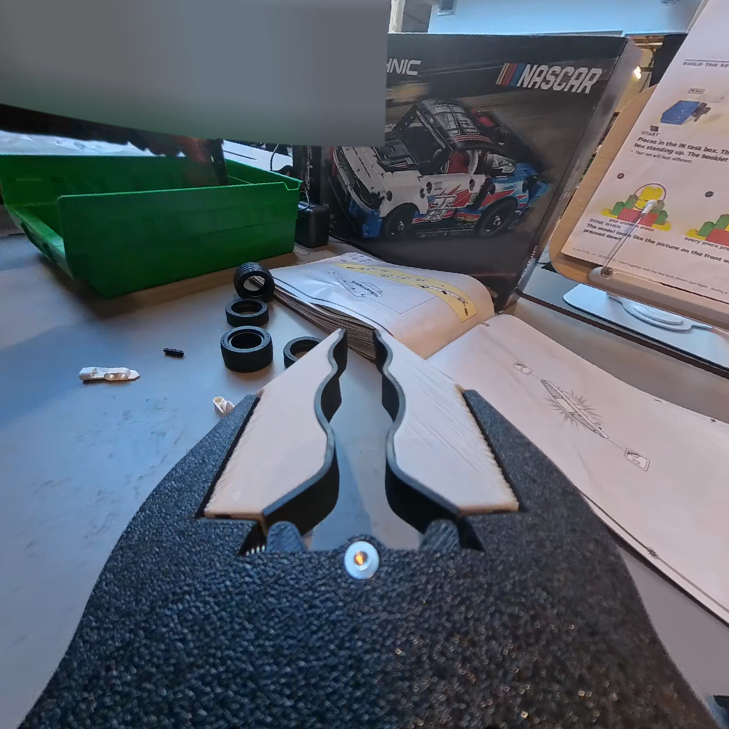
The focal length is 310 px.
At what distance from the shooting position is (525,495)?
67 mm

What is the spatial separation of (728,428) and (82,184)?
2.483ft

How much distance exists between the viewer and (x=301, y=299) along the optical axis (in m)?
0.34

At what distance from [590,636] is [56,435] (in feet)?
0.93

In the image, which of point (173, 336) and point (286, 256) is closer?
point (173, 336)

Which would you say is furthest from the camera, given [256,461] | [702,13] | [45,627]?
[702,13]

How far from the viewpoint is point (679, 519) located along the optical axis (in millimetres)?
206

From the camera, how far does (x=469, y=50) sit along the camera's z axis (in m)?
0.32

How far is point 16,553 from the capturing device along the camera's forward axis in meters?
0.15

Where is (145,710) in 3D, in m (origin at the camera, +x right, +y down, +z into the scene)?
(-0.027, 0.042, 0.037)

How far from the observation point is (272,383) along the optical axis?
3.94 inches

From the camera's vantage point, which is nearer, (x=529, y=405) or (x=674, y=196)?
(x=529, y=405)

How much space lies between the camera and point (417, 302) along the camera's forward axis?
1.069 ft

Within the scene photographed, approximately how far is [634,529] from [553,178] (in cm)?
32.4

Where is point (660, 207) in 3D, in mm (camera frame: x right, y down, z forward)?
(344, -182, 355)

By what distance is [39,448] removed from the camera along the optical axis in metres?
0.19

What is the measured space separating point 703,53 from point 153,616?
63.3 cm
